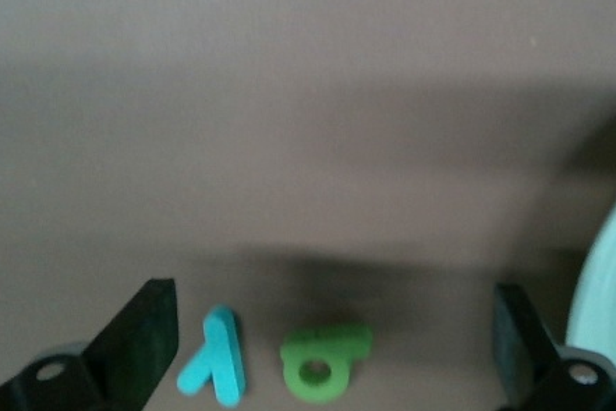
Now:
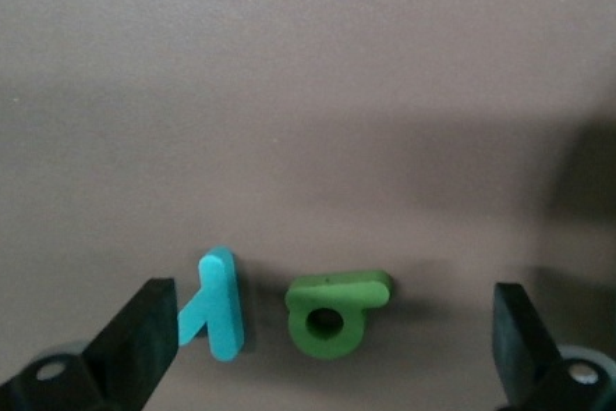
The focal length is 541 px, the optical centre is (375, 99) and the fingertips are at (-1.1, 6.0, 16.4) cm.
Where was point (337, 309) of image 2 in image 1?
[326, 360]
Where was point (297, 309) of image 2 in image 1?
[290, 361]
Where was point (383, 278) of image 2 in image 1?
[366, 329]
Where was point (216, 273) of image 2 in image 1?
[219, 332]
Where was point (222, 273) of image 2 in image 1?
[224, 332]
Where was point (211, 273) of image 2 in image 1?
[214, 332]
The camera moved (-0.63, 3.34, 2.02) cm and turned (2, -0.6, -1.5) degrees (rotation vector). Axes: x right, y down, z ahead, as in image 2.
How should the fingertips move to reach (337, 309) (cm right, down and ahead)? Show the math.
Match in image 1: (326, 360)
Lens distortion: small
Corrected for the turn = (326, 360) rotated by (-2, 0.6, 1.5) degrees = (324, 382)
Parallax in y = 382 - 309 = 73 px
Pixels from centre = 382 - 99 = 283 px
Depth = (focal length * move down - pixels from centre * move ahead) / parallax = (541 * 3.34 - 283 * 2.02) / 73 = (1806.94 - 571.66) / 73 = 1235.28 / 73 = 16.9 cm
Right of the camera = (x - centre x) * depth / focal length = (337 - 375) * 16.9 / 541 = -1.2 cm
Down from the camera = (y - centre y) * depth / focal length = (309 - 99) * 16.9 / 541 = 6.6 cm
From the fingertips = (right, down, depth) - fingertips = (-1.2, 6.6, 16.9) - (-1.1, 6.0, 16.4) = (-0.1, 0.6, 0.5) cm
If I closed now, would that point be between the fingertips? maybe
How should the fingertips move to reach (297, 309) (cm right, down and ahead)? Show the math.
Match in image 1: (290, 361)
Lens distortion: small
Corrected for the turn = (290, 361) rotated by (-2, 0.6, 1.5) degrees = (287, 382)
Parallax in y = 382 - 309 = 73 px
Pixels from centre = 382 - 99 = 283 px
Depth = (focal length * move down - pixels from centre * move ahead) / parallax = (541 * 3.34 - 283 * 2.02) / 73 = (1806.94 - 571.66) / 73 = 1235.28 / 73 = 16.9 cm
Right of the camera = (x - centre x) * depth / focal length = (297 - 375) * 16.9 / 541 = -2.4 cm
Down from the camera = (y - centre y) * depth / focal length = (309 - 99) * 16.9 / 541 = 6.6 cm
From the fingertips = (right, down, depth) - fingertips = (-2.4, 6.6, 16.9) - (-1.1, 6.0, 16.4) = (-1.3, 0.6, 0.5) cm
If I closed now, would that point be between the fingertips? maybe
